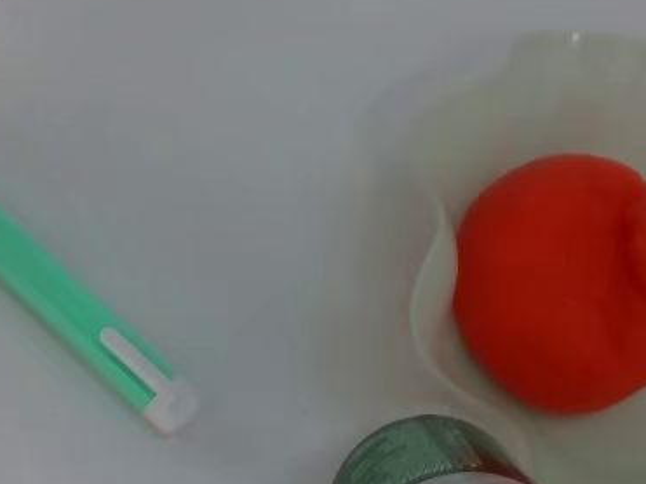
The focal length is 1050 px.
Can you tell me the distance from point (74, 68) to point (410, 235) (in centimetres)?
13.5

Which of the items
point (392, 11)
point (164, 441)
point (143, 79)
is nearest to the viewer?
point (164, 441)

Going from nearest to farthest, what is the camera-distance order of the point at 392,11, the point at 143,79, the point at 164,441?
the point at 164,441
the point at 143,79
the point at 392,11

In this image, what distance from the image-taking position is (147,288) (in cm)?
34.0

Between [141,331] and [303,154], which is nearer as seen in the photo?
[141,331]

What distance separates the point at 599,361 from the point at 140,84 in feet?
0.600

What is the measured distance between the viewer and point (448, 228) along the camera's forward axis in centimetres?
35.6

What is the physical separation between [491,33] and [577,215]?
134 mm

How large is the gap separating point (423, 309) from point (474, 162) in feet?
0.181

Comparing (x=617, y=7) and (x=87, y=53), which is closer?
(x=87, y=53)

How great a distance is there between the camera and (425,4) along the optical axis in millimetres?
446

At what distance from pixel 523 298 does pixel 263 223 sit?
0.093m

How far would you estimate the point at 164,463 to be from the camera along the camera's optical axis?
0.317 m

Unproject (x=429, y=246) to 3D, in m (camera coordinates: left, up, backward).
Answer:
(-0.040, -0.002, -0.393)

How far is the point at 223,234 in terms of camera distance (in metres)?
0.360

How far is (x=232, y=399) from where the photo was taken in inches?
13.18

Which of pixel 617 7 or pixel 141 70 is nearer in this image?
pixel 141 70

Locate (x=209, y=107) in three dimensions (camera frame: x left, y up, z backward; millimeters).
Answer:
(41, 49, -381)

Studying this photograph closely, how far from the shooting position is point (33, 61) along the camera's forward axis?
14.20 inches

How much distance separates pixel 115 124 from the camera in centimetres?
36.3

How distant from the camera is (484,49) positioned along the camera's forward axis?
1.471ft

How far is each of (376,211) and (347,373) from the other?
0.219 ft

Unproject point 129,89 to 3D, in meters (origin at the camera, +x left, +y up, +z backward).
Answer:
(0.068, 0.054, -0.371)
